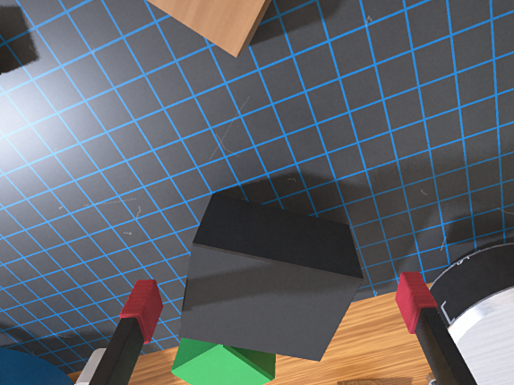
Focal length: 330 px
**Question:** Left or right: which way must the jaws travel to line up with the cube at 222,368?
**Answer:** left

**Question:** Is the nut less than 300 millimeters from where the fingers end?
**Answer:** yes

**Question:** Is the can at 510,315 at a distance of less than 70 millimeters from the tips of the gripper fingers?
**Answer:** no

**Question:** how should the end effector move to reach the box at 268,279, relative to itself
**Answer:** 5 millimeters to the left, 13 millimeters up, 7 millimeters back

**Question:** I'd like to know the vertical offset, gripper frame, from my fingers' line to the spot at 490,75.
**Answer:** 86 millimeters up

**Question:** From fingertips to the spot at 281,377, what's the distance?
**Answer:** 129 millimeters

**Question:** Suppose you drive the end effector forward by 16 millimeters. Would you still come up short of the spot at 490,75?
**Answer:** yes

